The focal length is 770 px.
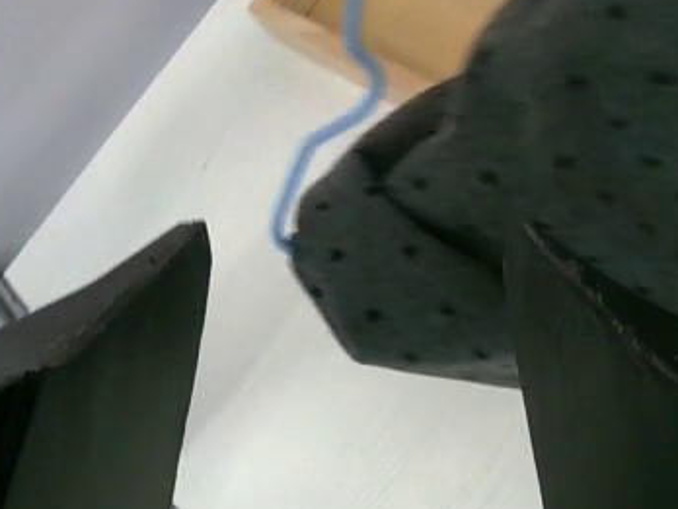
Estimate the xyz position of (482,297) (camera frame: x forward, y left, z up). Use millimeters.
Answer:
(263, -50, -14)

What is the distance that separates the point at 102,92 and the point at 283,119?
192 mm

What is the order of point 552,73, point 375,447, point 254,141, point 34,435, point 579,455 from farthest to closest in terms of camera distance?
point 254,141 → point 375,447 → point 552,73 → point 579,455 → point 34,435

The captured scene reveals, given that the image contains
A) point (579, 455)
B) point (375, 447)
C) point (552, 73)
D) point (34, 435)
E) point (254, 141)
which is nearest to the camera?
point (34, 435)

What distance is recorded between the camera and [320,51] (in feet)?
2.116

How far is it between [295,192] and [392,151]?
0.368 metres

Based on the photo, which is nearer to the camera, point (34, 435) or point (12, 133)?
point (34, 435)

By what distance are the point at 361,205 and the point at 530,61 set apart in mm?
78

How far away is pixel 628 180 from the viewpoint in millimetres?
245

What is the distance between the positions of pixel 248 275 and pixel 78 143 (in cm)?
24.6

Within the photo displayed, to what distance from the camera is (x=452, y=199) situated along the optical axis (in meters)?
0.262

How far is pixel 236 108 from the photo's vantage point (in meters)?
0.709

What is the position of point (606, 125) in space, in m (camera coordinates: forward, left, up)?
(0.236, -0.085, 0.041)

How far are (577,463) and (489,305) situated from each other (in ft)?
0.503

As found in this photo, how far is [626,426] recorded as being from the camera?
89 millimetres

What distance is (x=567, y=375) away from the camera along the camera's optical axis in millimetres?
114

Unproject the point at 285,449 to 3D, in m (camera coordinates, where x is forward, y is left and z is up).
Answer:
(0.566, 0.037, -0.140)

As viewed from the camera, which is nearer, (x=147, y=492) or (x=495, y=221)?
(x=147, y=492)

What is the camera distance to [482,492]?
494 millimetres

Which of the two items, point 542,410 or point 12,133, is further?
point 12,133

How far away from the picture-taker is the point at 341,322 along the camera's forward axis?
0.942 ft

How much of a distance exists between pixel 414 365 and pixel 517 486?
0.243 meters

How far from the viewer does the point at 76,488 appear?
89mm
